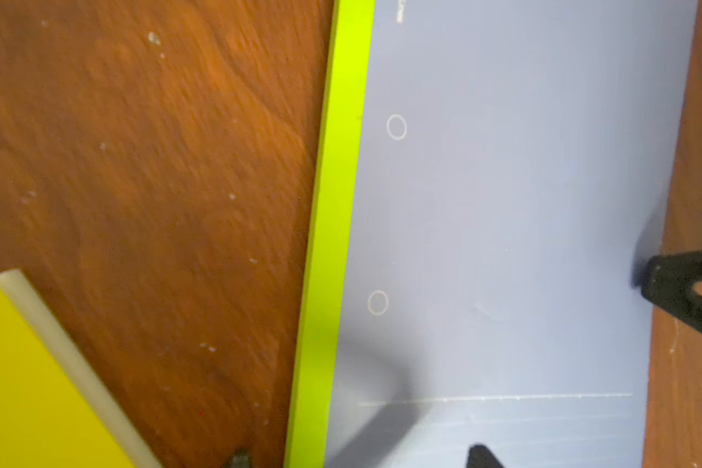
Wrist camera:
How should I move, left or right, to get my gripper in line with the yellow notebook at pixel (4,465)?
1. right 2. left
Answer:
2.
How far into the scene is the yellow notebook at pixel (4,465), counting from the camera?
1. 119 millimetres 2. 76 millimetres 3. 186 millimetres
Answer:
2.
